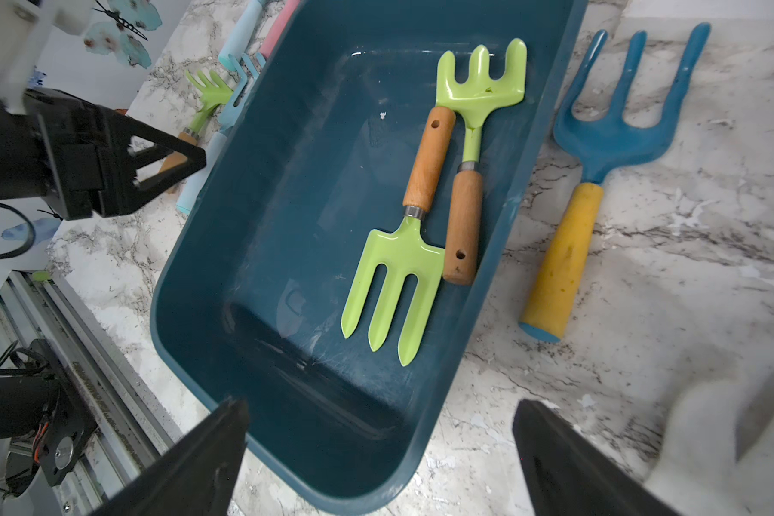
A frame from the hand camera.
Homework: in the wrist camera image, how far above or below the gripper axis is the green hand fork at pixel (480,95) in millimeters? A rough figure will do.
up by 92 mm
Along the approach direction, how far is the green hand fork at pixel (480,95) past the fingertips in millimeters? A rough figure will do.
192 mm
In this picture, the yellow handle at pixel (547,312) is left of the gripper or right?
right
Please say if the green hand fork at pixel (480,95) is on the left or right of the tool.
right
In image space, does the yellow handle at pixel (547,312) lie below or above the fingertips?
above
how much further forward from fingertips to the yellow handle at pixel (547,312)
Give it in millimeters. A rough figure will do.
82 mm
